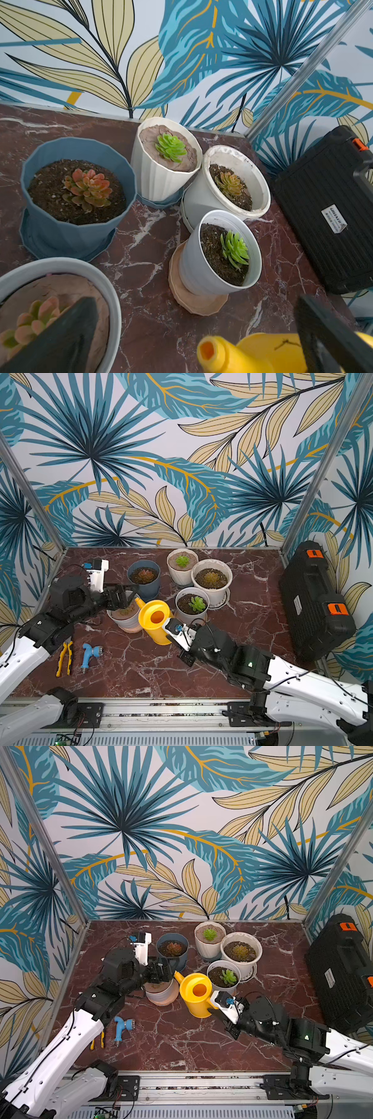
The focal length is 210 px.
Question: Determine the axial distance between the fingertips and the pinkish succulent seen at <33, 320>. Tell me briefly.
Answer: 5.3 centimetres more.

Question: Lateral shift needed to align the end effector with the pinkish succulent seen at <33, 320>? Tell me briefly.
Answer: Approximately 14.5 centimetres to the left.

